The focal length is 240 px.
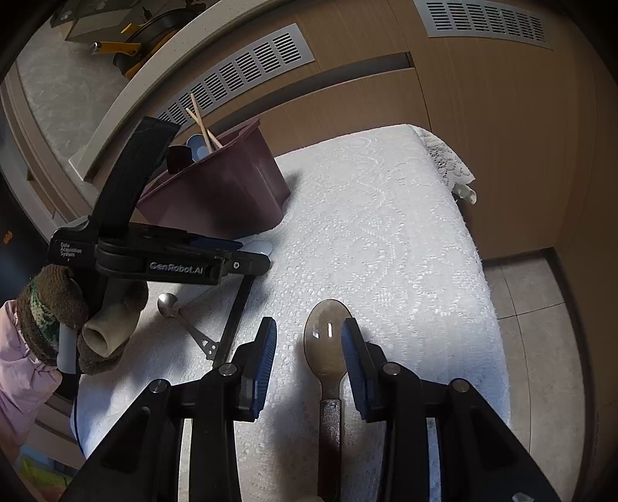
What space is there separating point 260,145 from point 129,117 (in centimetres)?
44.7

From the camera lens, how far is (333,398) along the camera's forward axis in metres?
0.116

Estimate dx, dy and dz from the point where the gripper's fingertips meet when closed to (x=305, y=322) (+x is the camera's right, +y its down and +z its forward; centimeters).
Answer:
(-0.3, 0.5, 3.1)

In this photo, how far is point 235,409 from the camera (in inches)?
2.51

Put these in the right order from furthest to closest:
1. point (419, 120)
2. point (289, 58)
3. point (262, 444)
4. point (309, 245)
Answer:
point (419, 120) → point (289, 58) → point (309, 245) → point (262, 444)

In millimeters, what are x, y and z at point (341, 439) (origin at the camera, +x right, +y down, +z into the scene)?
(18, 93, 99)

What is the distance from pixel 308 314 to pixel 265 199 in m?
0.132

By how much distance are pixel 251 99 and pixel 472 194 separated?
43.3cm

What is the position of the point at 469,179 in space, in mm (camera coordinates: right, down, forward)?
(262, -133, 302)

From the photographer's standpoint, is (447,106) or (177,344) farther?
(447,106)

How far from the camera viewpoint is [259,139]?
232 mm

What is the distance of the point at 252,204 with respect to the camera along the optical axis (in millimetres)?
233

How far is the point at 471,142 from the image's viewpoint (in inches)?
12.52

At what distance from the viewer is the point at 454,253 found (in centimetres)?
14.3

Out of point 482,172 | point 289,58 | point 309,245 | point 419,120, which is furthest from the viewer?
point 482,172

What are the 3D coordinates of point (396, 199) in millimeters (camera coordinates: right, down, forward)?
(82, -58, 204)

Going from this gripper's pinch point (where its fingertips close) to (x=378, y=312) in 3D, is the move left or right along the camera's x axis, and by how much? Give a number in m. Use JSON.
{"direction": "right", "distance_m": 0.043}

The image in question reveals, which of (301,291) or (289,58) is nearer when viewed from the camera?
(301,291)

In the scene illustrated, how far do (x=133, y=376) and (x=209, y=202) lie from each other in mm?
217

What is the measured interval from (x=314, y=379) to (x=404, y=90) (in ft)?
1.349

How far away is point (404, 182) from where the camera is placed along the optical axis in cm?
21.6

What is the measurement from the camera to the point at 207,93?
0.333 meters

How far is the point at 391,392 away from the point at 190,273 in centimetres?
12.9

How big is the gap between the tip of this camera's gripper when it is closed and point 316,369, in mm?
25

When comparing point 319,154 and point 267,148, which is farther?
point 319,154

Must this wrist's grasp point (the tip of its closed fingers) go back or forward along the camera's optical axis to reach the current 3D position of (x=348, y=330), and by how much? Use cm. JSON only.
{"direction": "back", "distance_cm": 2.6}

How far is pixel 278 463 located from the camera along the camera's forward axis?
0.099 meters
